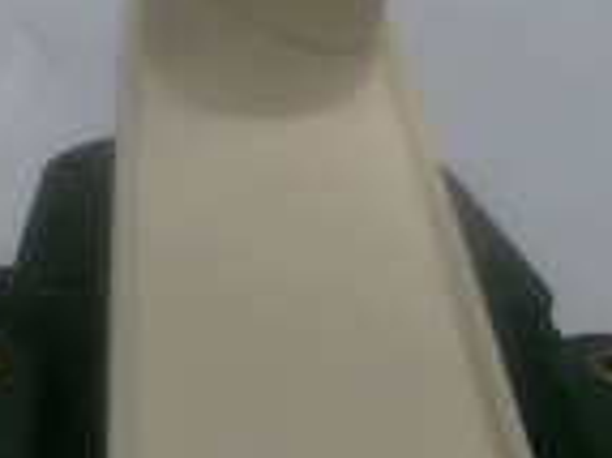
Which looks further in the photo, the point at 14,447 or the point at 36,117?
the point at 36,117

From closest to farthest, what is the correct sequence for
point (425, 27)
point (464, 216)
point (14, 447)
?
point (14, 447), point (464, 216), point (425, 27)

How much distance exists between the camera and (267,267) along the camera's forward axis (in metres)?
0.082

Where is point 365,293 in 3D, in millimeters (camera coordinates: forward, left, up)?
(81, -5, -5)

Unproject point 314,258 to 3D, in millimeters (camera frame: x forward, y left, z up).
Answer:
(83, 0, -3)

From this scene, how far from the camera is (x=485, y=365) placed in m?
0.077

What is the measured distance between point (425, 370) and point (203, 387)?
0.058ft

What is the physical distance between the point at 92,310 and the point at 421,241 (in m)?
0.030

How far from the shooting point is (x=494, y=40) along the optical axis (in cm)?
32.3

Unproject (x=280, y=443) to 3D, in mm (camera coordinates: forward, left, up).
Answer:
(71, 2, -16)

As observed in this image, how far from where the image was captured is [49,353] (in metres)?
0.079

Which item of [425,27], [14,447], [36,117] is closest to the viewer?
[14,447]

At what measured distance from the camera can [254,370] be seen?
7.5 cm

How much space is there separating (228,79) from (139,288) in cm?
2.7

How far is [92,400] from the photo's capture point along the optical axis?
0.253 ft

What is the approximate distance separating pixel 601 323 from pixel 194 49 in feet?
0.625

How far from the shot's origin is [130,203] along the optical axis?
85 mm

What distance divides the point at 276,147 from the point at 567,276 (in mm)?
189

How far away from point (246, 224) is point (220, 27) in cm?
2.2

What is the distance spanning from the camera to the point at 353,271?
83mm

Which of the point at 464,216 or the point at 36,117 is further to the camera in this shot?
the point at 36,117

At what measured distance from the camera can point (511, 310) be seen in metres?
0.085
